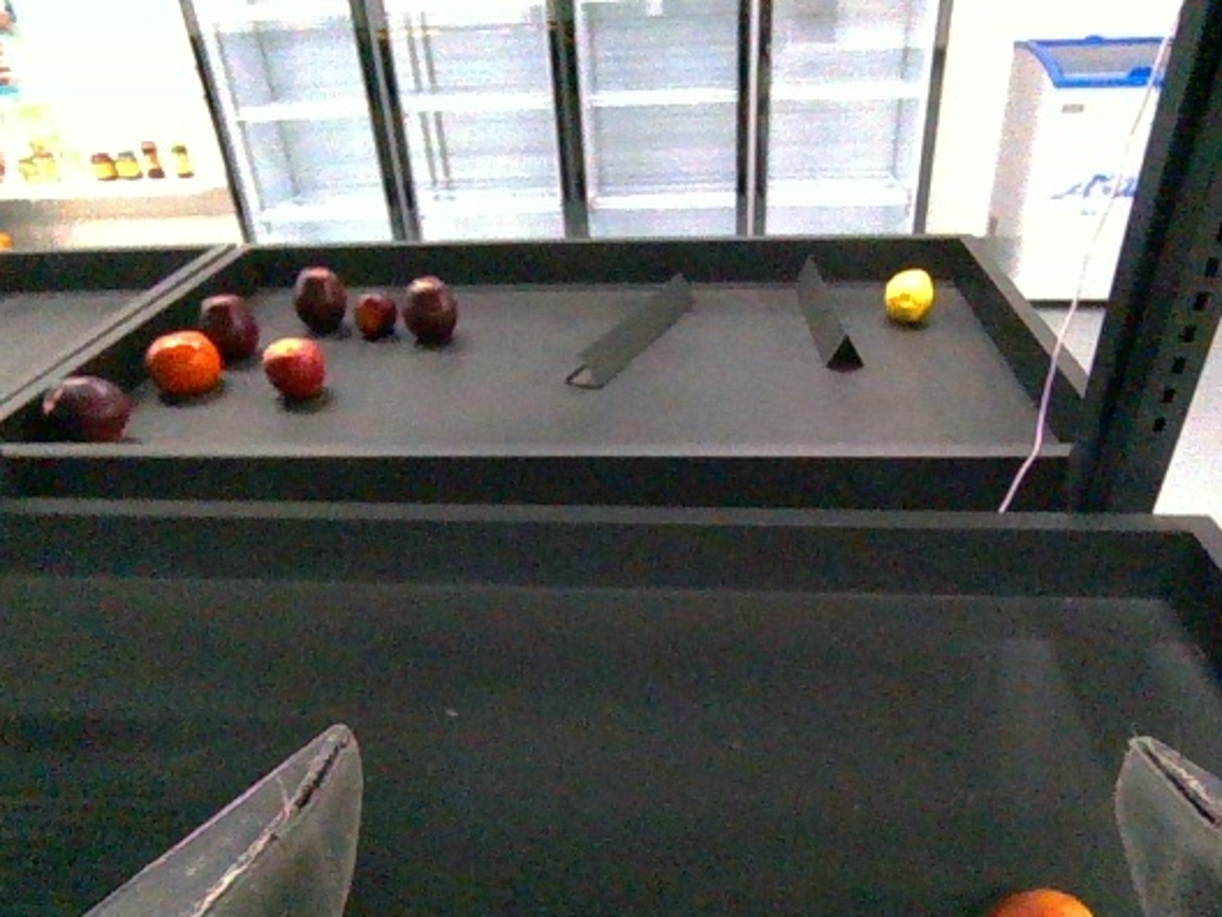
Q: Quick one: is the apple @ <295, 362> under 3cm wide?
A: No.
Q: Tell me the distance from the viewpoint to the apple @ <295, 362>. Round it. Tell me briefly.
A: In this image, the depth of the apple @ <295, 362> is roughly 114cm.
